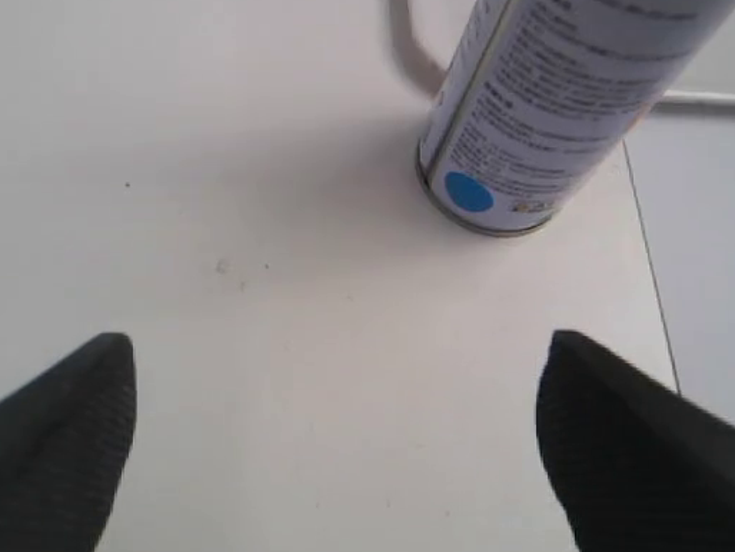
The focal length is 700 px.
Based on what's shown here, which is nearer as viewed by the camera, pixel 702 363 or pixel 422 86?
pixel 702 363

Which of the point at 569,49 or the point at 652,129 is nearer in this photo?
the point at 569,49

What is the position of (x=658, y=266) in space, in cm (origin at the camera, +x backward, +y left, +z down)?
(-26.8, -10.8, -0.4)

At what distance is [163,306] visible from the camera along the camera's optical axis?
0.753ft

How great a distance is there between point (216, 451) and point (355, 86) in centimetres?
14.9

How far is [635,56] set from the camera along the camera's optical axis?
0.557 ft

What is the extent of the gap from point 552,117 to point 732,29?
0.616ft

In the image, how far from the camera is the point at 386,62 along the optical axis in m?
0.286

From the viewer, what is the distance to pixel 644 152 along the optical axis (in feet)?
0.948

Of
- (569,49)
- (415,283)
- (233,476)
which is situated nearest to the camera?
(569,49)

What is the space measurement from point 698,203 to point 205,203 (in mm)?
191

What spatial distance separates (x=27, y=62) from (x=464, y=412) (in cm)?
20.4

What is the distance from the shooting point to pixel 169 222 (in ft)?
0.793

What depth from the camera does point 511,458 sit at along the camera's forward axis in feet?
0.754

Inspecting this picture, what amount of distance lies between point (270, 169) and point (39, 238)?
0.082 m

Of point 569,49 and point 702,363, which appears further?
point 702,363

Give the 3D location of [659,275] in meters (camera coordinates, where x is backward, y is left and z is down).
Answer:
(-0.267, -0.107, -0.001)

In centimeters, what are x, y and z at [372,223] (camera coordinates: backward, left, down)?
(-25.5, -0.2, -1.9)

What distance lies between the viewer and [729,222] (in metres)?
0.282

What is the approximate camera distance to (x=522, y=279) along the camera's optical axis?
256 millimetres

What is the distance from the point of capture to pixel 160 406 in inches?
8.55

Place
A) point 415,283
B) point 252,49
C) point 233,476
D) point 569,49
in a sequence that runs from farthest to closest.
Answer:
1. point 252,49
2. point 415,283
3. point 233,476
4. point 569,49
